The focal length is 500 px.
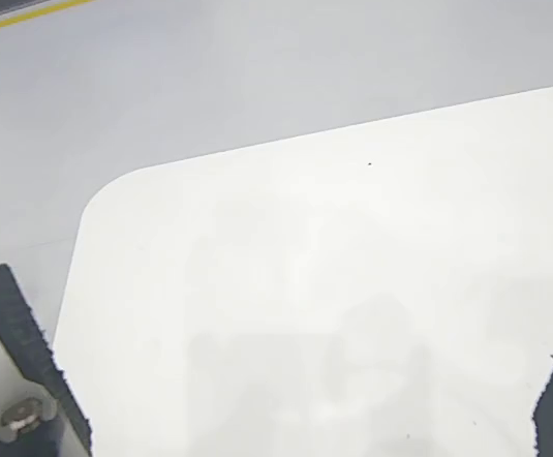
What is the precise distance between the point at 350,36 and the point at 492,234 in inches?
71.21

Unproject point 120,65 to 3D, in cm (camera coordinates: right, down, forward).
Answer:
(-67.1, -69.6, 221.9)

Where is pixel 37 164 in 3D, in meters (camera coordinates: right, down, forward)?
(-0.864, -0.229, 1.826)

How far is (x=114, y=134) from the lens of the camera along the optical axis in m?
1.856

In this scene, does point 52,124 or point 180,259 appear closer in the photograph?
point 180,259

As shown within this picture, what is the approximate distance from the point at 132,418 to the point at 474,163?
29.4cm

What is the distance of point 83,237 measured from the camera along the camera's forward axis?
0.391 meters

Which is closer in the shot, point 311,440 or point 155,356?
point 311,440

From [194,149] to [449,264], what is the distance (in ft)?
4.761

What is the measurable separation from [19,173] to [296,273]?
177.4cm

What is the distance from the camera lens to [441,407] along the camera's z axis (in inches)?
9.55

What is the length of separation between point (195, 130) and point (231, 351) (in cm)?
154.3

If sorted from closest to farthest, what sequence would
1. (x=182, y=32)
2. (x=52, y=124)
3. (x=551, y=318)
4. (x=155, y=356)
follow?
(x=551, y=318), (x=155, y=356), (x=52, y=124), (x=182, y=32)

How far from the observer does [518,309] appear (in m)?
0.276

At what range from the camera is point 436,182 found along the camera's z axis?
36.4 cm

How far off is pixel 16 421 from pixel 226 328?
0.220 m

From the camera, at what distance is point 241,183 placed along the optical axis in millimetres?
402

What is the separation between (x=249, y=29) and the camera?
2199mm

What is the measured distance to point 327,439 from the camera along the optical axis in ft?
0.791

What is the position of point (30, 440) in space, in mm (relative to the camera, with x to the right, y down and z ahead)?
(-44, 37, 83)

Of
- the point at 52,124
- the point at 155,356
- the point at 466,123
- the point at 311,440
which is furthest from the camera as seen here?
the point at 52,124

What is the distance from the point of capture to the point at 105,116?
1.960 m
